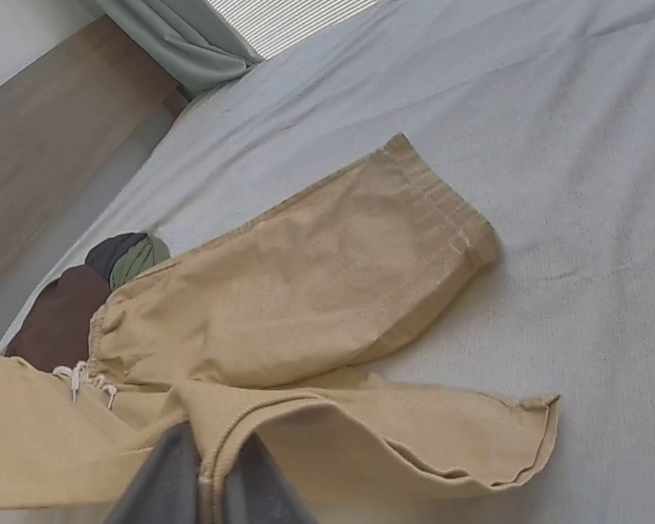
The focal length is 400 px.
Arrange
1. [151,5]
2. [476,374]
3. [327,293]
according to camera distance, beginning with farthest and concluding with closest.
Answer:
[151,5]
[327,293]
[476,374]

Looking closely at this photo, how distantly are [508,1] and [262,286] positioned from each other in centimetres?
58.1

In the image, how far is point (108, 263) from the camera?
58.5cm

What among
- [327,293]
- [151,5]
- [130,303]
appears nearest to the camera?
[327,293]

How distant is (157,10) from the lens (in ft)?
3.492

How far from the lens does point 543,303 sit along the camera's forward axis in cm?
25.5

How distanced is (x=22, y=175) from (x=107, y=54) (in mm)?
559

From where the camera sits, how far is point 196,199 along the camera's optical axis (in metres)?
0.677

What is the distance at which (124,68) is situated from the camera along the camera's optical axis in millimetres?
1163

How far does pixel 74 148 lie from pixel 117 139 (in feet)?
0.524

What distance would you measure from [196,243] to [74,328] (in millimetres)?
226

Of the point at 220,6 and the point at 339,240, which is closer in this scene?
the point at 339,240

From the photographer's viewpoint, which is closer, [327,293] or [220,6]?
[327,293]

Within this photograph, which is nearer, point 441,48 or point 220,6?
point 441,48

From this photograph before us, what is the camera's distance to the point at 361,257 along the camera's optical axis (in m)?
0.361

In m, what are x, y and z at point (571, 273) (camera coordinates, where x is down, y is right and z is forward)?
(0.010, 0.161, 0.257)

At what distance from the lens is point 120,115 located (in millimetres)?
1144

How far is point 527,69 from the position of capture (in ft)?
1.382

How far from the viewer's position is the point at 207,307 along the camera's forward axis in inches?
16.41

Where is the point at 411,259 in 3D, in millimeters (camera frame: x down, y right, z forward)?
(-2, 67, 326)

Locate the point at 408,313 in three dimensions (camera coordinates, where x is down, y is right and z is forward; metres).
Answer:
(0.034, 0.055, 0.276)

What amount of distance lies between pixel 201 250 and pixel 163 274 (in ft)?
0.203

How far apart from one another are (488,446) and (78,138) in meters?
1.255
